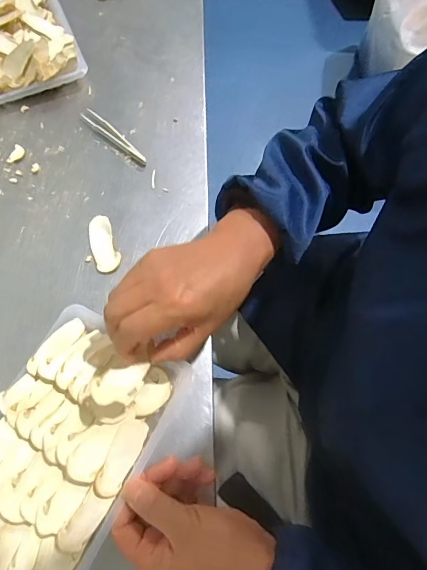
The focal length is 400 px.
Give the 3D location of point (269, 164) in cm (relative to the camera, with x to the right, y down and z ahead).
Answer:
(5.2, -11.5, 37.2)

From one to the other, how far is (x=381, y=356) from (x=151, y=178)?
12.71 inches

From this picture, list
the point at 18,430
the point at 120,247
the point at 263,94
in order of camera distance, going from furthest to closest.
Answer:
the point at 263,94
the point at 120,247
the point at 18,430

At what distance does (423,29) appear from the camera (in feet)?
3.613

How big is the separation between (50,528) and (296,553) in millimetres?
182

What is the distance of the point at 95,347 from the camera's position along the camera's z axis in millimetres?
369

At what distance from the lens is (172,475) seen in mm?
335

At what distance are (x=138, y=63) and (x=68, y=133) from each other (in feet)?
0.486

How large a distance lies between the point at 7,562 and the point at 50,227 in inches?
11.87

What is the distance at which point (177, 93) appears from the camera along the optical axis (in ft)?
1.702

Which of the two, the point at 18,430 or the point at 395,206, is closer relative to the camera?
the point at 395,206

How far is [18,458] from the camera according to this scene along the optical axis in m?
0.334

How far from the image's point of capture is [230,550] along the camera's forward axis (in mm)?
295

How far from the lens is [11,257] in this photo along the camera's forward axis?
0.430 metres

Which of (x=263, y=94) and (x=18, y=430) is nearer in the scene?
(x=18, y=430)

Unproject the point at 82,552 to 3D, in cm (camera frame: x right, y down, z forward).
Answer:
(-9.8, 19.7, 31.1)

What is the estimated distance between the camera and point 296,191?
36.0cm

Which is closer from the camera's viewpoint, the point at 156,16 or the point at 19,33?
the point at 19,33

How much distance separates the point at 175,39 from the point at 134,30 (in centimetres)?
6.3

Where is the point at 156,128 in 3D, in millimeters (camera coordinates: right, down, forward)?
(-73, -199, 493)

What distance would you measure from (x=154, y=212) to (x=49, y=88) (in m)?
0.222

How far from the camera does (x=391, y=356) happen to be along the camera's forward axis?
27.3 centimetres

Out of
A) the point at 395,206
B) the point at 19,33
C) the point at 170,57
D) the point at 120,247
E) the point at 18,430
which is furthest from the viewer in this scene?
the point at 170,57
